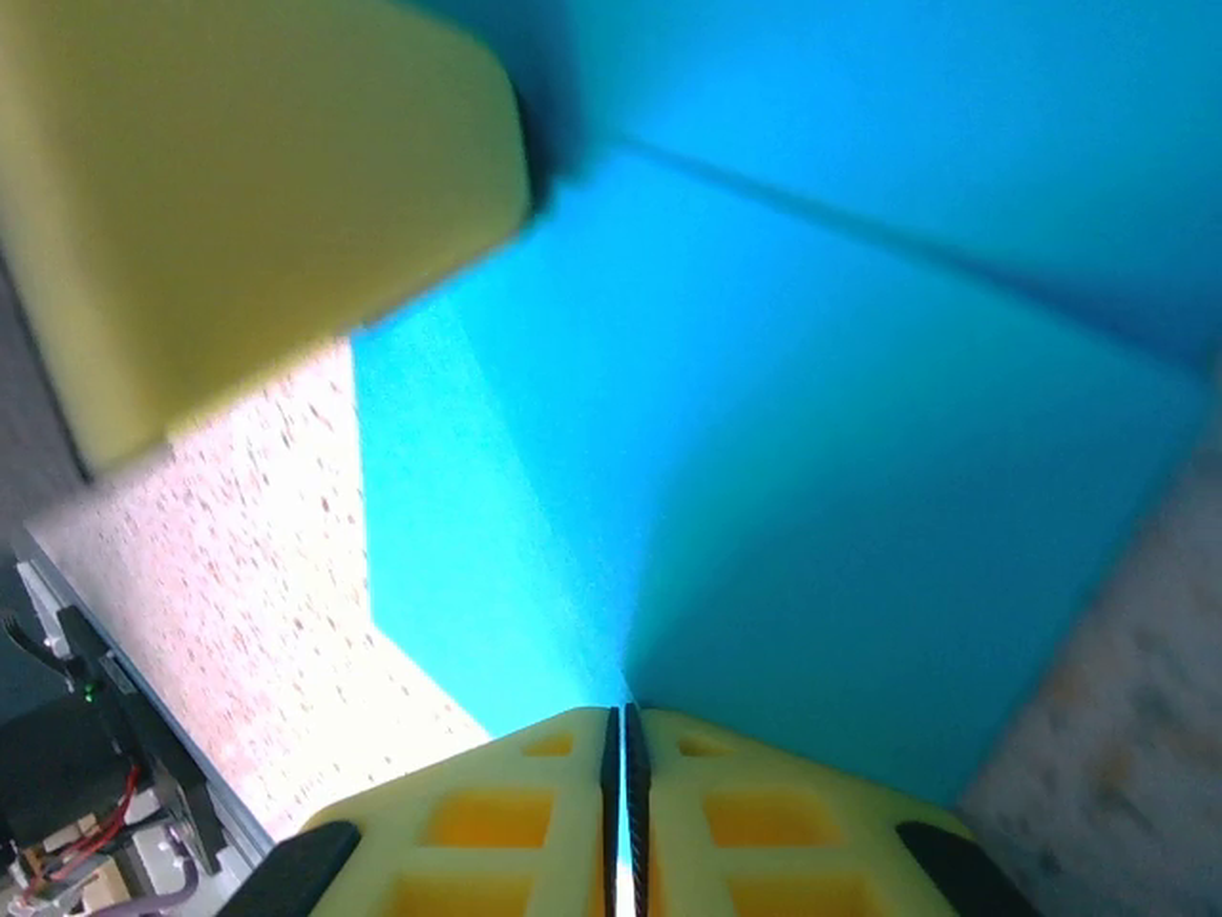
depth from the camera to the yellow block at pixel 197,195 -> Approx. 4.4 cm.
